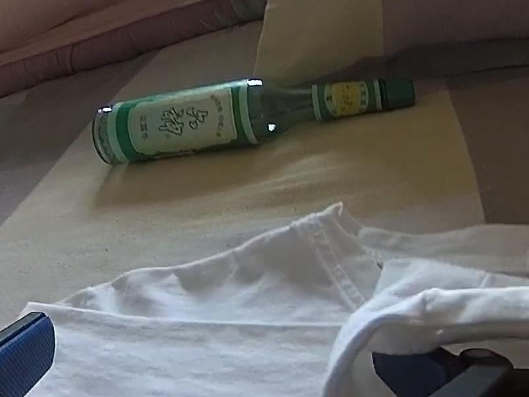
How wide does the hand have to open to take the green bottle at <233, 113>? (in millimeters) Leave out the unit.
46

